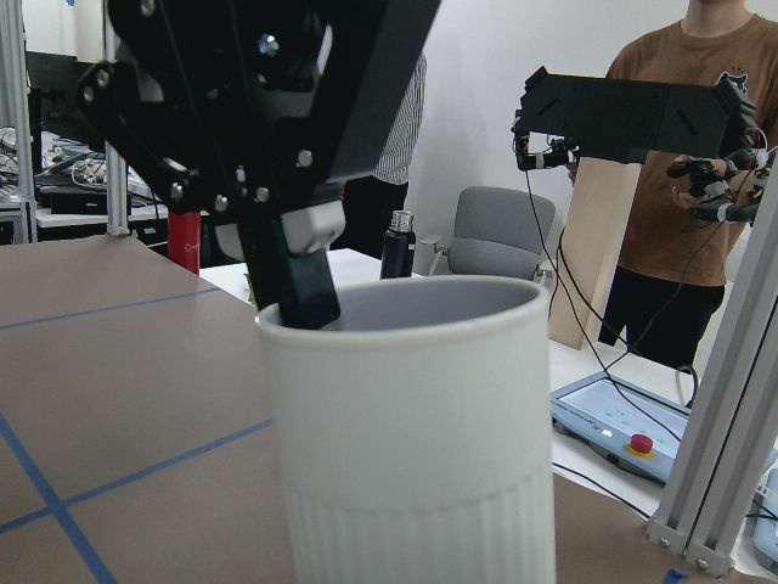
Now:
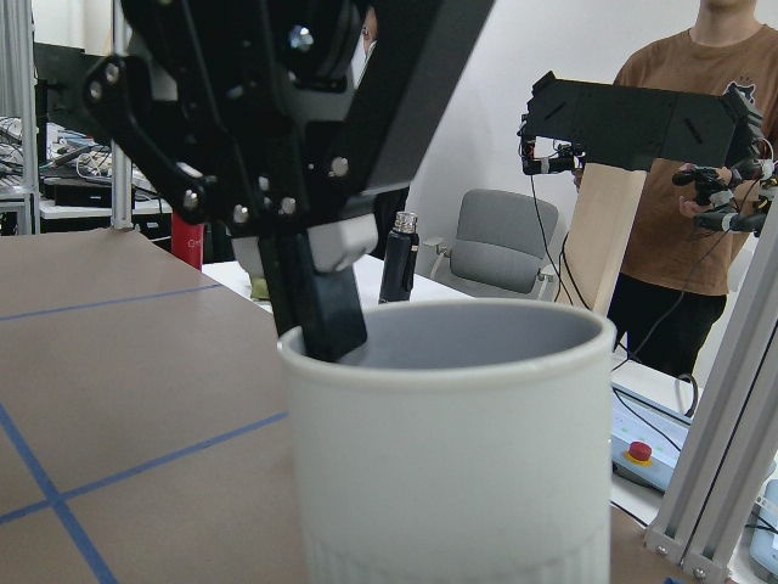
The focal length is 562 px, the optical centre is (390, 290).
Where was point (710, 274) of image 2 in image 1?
[708, 265]
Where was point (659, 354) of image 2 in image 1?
[658, 346]
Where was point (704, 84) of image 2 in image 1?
[696, 75]
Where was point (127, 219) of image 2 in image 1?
[123, 225]
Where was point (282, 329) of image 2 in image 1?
moved
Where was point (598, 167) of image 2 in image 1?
[593, 161]
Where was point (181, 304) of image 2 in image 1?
[179, 309]
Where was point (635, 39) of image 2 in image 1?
[627, 32]
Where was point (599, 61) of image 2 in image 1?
[592, 55]
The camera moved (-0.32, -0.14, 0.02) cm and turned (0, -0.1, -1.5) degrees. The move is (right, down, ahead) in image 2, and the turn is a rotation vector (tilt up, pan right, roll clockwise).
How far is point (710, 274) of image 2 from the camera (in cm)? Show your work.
In image 1: (708, 265)
Lens distortion: small
Without the rotation = (708, 265) rotated by (0, 0.1, 1.5) degrees = (710, 273)
Disparity in y = 273 - 274 = -1 px, too small to triangulate
Depth by eye ≈ 140.2 cm
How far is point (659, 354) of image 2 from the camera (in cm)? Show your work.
In image 1: (658, 346)
Lens distortion: small
Without the rotation = (658, 346) rotated by (0, 0.1, 1.5) degrees = (658, 353)
Disparity in x = 658 - 659 = -1 px, too small to triangulate
Depth by eye ≈ 149.7 cm
